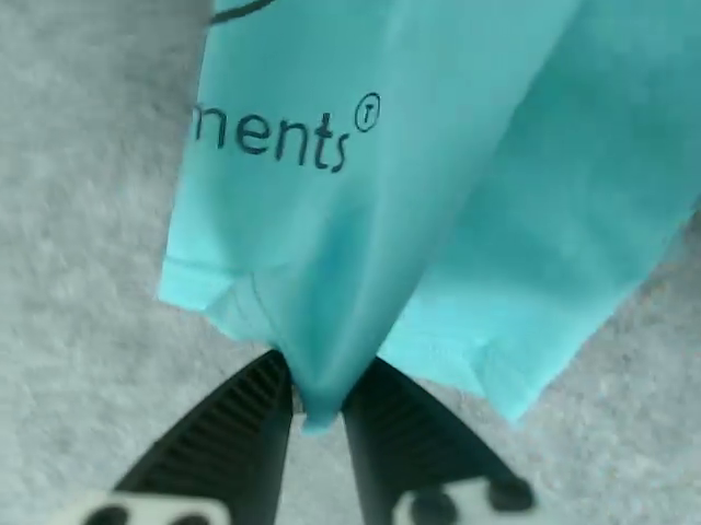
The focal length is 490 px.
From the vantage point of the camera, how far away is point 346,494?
22.7 centimetres

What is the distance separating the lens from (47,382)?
0.228m

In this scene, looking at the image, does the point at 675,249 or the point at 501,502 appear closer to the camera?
the point at 501,502

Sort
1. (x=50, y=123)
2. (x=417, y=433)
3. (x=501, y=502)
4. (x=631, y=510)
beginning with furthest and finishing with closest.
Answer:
(x=631, y=510), (x=50, y=123), (x=417, y=433), (x=501, y=502)

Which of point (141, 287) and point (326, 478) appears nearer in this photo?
point (141, 287)

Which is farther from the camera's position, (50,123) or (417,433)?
(50,123)

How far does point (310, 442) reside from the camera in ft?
0.716

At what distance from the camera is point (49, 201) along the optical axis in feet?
0.644

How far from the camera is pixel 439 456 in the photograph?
89 mm

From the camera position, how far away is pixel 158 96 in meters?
0.176

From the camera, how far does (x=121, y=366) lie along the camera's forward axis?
0.219 meters

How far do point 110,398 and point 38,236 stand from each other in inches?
3.09

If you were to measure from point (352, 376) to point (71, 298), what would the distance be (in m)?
0.149

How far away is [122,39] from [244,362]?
0.425ft

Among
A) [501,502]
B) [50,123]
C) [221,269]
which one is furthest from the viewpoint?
[50,123]

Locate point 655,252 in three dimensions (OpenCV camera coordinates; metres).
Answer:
(0.096, -0.003, 0.156)

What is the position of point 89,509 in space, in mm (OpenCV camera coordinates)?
(-38, 36, 73)

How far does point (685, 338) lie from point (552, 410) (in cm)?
5.4

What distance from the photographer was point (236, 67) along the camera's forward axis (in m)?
0.139

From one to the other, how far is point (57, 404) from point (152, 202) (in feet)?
0.381

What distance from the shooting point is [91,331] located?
21.5 cm

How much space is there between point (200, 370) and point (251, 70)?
0.130 m

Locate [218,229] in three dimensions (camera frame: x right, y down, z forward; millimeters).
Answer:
(-41, -11, 156)
